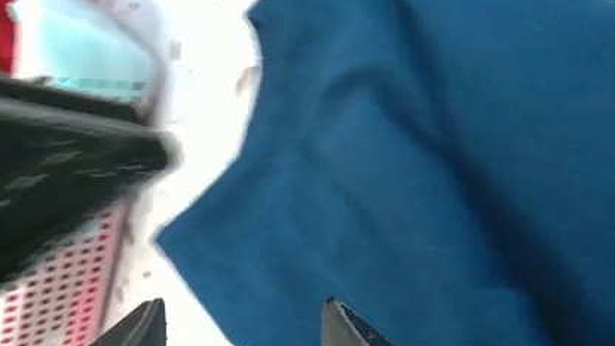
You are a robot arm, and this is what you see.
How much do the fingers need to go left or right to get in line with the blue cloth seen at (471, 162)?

right by 76 mm

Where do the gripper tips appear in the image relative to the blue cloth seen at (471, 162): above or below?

below

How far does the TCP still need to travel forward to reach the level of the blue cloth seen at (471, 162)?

around 63 mm

